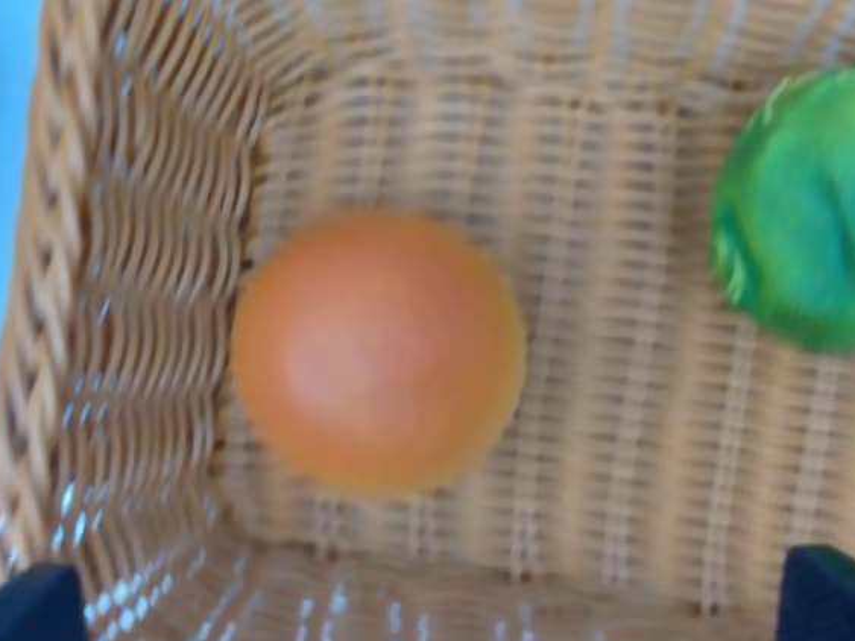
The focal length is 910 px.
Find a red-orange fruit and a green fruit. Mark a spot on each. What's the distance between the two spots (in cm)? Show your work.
Red-orange fruit: at (378, 351), depth ≈ 18.3 cm
Green fruit: at (808, 211), depth ≈ 18.6 cm
Offset across the image ≈ 9.1 cm
Depth offset = 18.6 - 18.3 = 0.3 cm
Distance = √(offset across the image² + depth offset²) = √(9.1² + 0.3²) = 9.1 cm
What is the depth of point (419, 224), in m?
0.20
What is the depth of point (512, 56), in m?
0.23
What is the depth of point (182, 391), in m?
0.22
